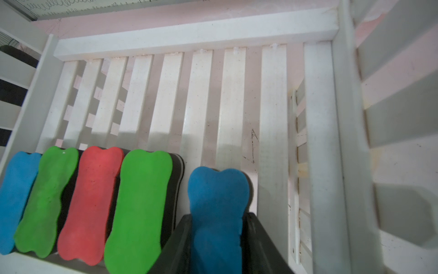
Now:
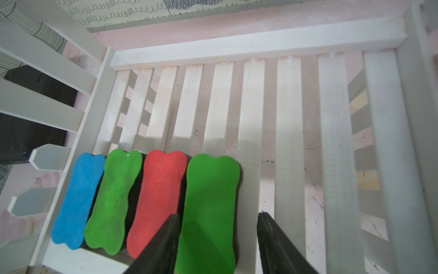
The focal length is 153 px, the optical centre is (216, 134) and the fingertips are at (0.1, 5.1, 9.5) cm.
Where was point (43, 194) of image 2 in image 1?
out of view
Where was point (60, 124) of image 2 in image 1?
out of view
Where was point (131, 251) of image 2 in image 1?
[61, 252]
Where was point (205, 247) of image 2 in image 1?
[134, 244]
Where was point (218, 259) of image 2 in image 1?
[145, 256]
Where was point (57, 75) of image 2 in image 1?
out of view
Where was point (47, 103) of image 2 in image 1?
out of view
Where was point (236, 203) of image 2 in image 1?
[171, 197]
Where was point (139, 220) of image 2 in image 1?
[72, 220]
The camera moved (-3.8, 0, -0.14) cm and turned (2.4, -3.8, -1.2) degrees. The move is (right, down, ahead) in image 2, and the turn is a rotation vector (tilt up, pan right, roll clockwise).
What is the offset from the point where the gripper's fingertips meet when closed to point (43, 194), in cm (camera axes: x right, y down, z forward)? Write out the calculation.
In image 1: out of view, so can't triangulate
Depth ~ 13.6 cm
Right of the camera ~ -15.4 cm
Down from the camera ~ 5.0 cm
Offset = (right, down, depth) - fingertips = (-15.4, 5.0, 13.6) - (0.1, 5.1, 9.5) = (-15.5, -0.1, 4.1) cm
Would closing now pinch that exact spot? no
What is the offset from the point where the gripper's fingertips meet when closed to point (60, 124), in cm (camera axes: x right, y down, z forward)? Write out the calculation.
In image 1: out of view, so can't triangulate
Depth ~ 14.4 cm
Right of the camera = (x - centre x) * depth / focal length = (60 - 216) * 14.4 / 153 = -14.7 cm
Down from the camera = (y - centre y) * depth / focal length = (124 - 134) * 14.4 / 153 = -0.9 cm
Offset = (right, down, depth) - fingertips = (-14.7, -0.9, 14.4) - (0.1, 5.1, 9.5) = (-14.8, -6.0, 4.9) cm
Would closing now pinch that exact spot? no
